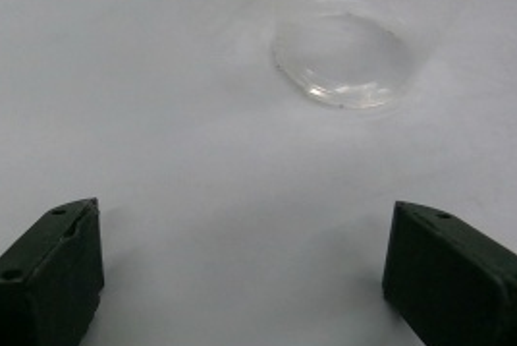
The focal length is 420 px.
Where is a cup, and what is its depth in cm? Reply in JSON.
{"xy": [342, 62], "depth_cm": 14.5}
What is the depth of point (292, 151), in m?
0.126
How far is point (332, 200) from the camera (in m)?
0.118
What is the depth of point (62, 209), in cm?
8.6
